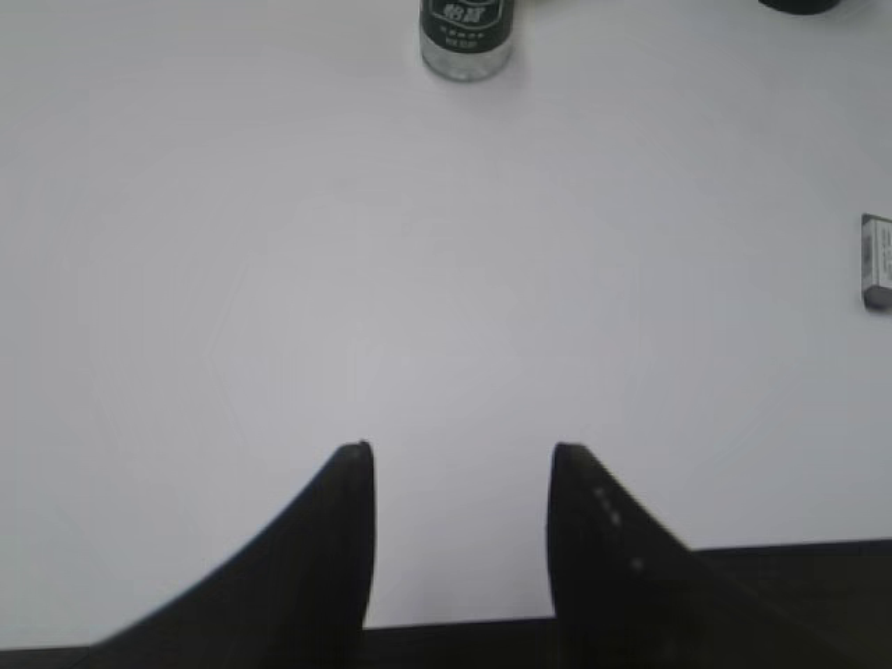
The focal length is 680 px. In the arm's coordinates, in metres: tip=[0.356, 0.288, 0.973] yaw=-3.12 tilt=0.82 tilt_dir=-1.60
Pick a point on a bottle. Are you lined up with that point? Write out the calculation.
Bottle: at (466, 34)
Going straight down, the gripper lands at: (424, 584)
Offset right in the picture ~ 0.016 m
Offset up in the picture ~ 0.297 m
Picture right, in the arm's axes = (cos(yaw), sin(yaw)) = (cos(-3.12), sin(-3.12)) = (-1.000, -0.022)
Picture up, in the arm's axes = (-sin(yaw), cos(yaw)) = (0.022, -1.000)
Move = offset right * picture right + offset up * picture up = 0.016 * (-1.000, -0.022) + 0.297 * (0.022, -1.000) = (-0.009, -0.297) m
New position = tip + move = (0.356, 0.288) + (-0.009, -0.297) = (0.347, -0.009) m
Length of the move = sqrt((-0.009)**2 + (-0.297)**2) = 0.297 m
Lined up (within 0.02 m)? 0.297 >= 0.02, so no
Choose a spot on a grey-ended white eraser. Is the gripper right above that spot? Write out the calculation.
Grey-ended white eraser: at (874, 229)
Going straight down, the gripper lands at: (424, 584)
Offset right in the picture ~ 0.247 m
Offset up in the picture ~ 0.189 m
Picture right, in the arm's axes = (cos(yaw), sin(yaw)) = (cos(-3.12), sin(-3.12)) = (-1.000, -0.022)
Picture up, in the arm's axes = (-sin(yaw), cos(yaw)) = (0.022, -1.000)
Move = offset right * picture right + offset up * picture up = 0.247 * (-1.000, -0.022) + 0.189 * (0.022, -1.000) = (-0.243, -0.194) m
New position = tip + move = (0.356, 0.288) + (-0.243, -0.194) = (0.113, 0.094) m
Length of the move = sqrt((-0.243)**2 + (-0.194)**2) = 0.311 m
Lined up (within 0.02 m)? 0.311 >= 0.02, so no
